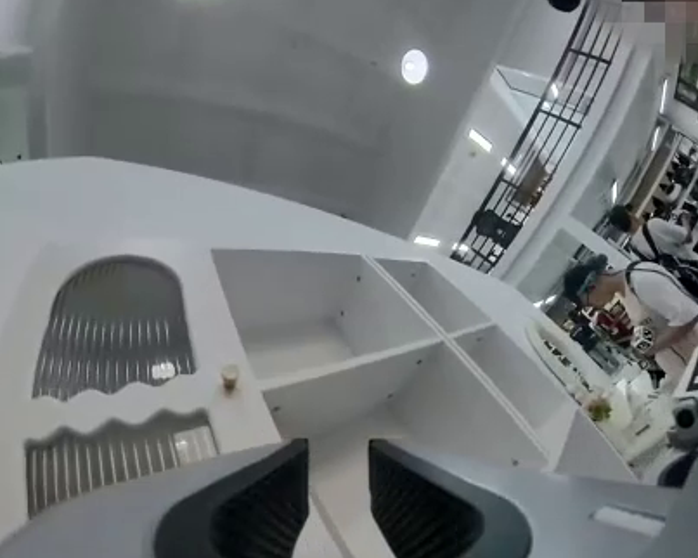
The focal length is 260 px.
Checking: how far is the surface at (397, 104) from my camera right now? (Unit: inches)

about 182.2 inches

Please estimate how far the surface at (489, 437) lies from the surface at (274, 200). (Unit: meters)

about 1.719 meters

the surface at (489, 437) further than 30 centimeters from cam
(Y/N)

Y

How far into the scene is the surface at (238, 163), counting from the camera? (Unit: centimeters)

about 426.6 centimeters

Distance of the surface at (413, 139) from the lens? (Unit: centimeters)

about 511.9 centimeters

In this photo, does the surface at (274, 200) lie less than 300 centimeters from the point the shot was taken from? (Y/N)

Y

